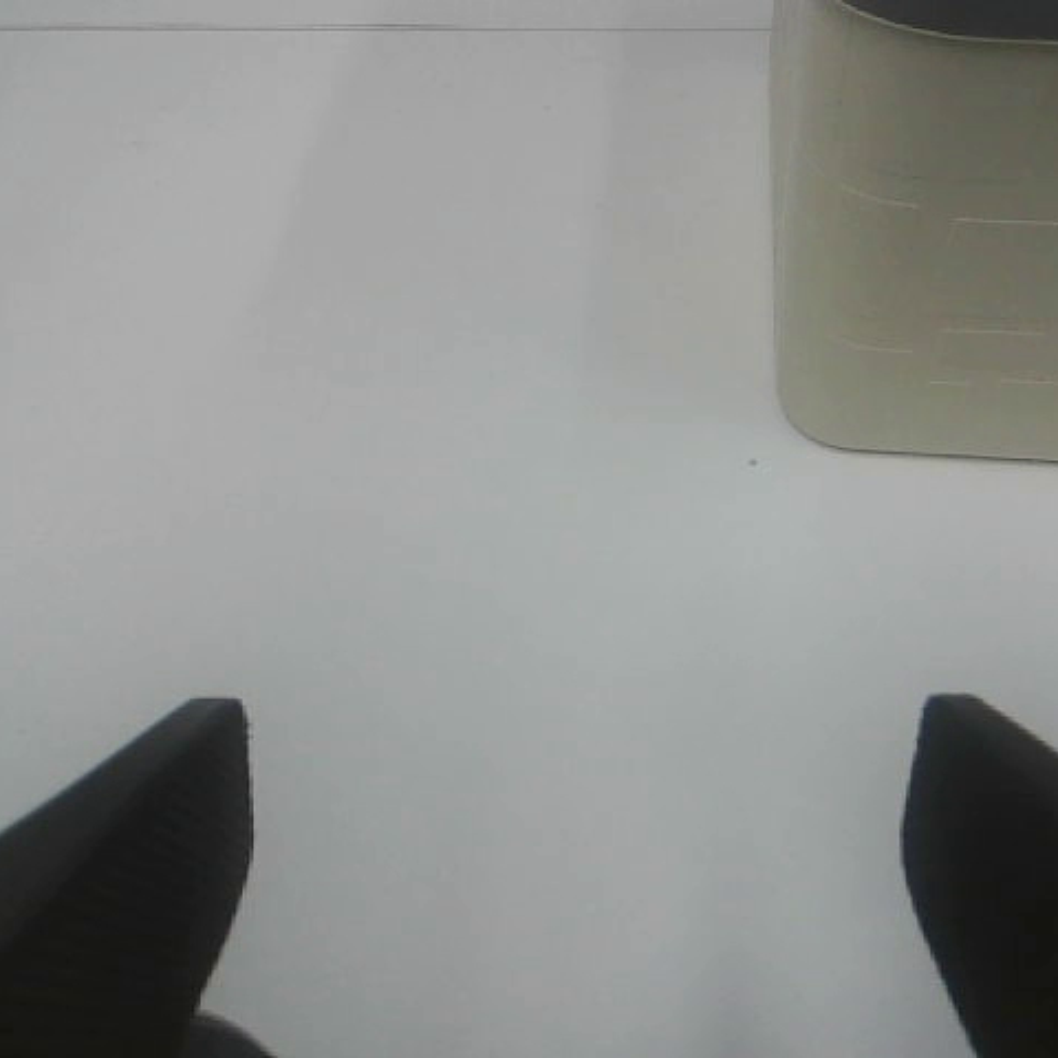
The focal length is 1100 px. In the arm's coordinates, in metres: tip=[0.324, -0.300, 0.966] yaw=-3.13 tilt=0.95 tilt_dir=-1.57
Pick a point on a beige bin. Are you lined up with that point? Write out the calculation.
Beige bin: at (1030, 245)
Going straight down, the gripper lands: below the image
Gap right in the image ≈ 0.154 m
Gap up in the image ≈ 0.224 m
Image right, in the arm's axes = (cos(yaw), sin(yaw)) = (cos(-3.13), sin(-3.13)) = (-1.000, -0.012)
Image up, in the arm's axes = (-sin(yaw), cos(yaw)) = (0.012, -1.000)
Move = gap right · image right + gap up · image up = 0.154 · (-1.000, -0.012) + 0.224 · (0.012, -1.000) = (-0.151, -0.226) m
Target = tip + move = (0.324, -0.300) + (-0.151, -0.226) = (0.173, -0.526) m
Length of the move = √((-0.151)² + (-0.226)²) = 0.272 m
Lined up (within 0.02 m)? 0.272 ≥ 0.02, so no
